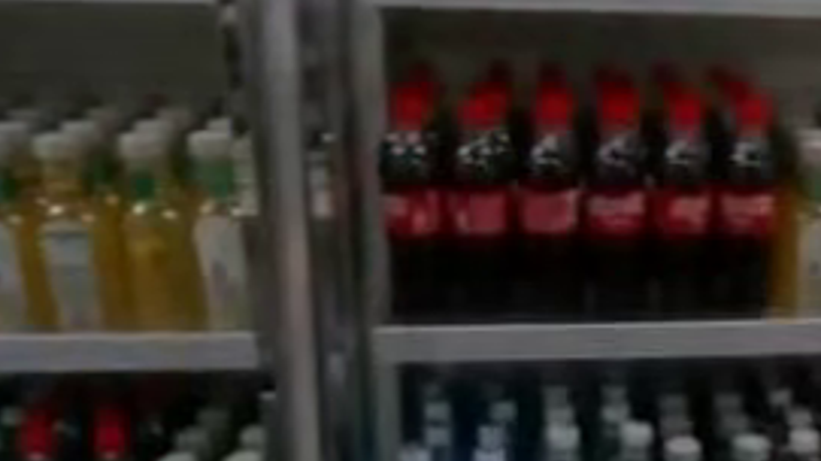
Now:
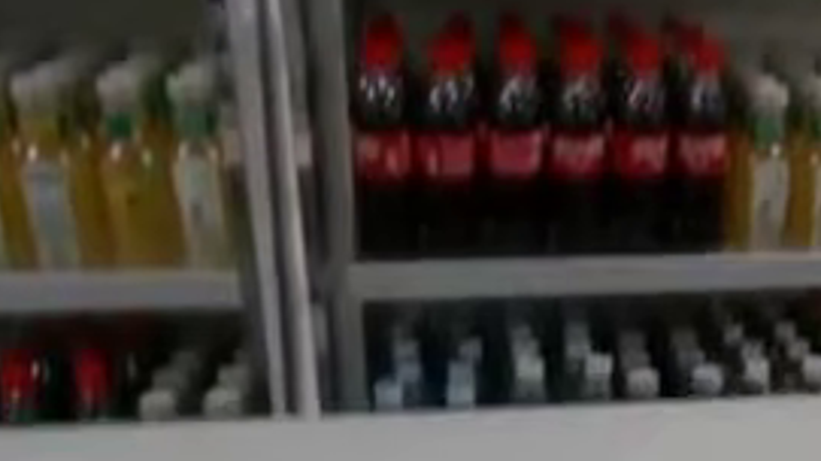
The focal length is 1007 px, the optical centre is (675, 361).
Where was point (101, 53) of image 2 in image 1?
[130, 109]
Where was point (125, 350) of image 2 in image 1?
[150, 409]
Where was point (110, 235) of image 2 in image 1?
[132, 294]
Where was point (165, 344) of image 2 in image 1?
[191, 402]
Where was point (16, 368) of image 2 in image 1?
[39, 428]
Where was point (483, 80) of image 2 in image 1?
[517, 135]
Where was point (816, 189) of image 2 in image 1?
out of view
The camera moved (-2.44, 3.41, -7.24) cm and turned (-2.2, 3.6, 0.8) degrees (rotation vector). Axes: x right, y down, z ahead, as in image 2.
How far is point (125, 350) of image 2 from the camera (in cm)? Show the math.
In image 1: (150, 409)
Lens distortion: small
Corrected for the turn = (150, 409) rotated by (2.2, -3.6, -0.8) degrees = (68, 379)
Parallax in x = 68 - 125 = -57 px
Pixels from centre = 68 - 675 = -607 px
Depth = (focal length × move right - pixels from centre × move ahead) / parallax = (1007 × (-2.44) - (-607) × (-7.24)) / (-57) = (-2457.08 - 4394.68) / (-57) = -6851.76 / (-57) = 120.2 cm
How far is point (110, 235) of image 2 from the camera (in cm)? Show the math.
In image 1: (132, 294)
Lens distortion: small
Corrected for the turn = (132, 294) rotated by (2.2, -3.6, -0.8) degrees = (44, 260)
Parallax in x = 44 - 110 = -66 px
Pixels from centre = 44 - 675 = -631 px
Depth = (focal length × move right - pixels from centre × move ahead) / parallax = (1007 × (-2.44) - (-631) × (-7.24)) / (-66) = (-2457.08 - 4568.44) / (-66) = -7025.52 / (-66) = 106.4 cm
